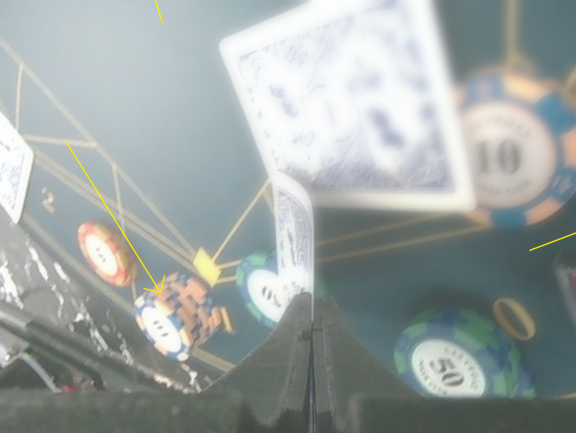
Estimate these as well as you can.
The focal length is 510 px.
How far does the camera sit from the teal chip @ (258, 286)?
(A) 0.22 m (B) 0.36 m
A
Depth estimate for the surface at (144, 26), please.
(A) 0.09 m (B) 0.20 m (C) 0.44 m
B
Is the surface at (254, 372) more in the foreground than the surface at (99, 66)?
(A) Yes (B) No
A
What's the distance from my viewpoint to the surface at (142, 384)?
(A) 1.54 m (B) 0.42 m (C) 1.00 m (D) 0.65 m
B
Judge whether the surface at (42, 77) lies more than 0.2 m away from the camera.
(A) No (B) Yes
B
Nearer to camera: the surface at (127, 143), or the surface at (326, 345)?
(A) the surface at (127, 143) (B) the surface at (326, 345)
B
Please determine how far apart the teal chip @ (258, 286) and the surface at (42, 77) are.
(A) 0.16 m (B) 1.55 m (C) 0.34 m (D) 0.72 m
A
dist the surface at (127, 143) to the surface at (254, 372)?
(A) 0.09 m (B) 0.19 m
B
